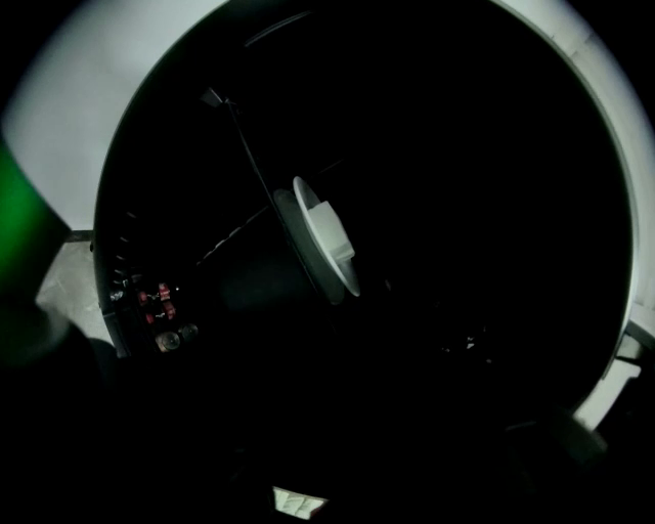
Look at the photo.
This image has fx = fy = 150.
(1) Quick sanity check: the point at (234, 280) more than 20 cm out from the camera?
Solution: Yes
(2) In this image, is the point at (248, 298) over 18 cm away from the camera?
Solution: Yes
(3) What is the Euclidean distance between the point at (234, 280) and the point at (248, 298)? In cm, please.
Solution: 6.1
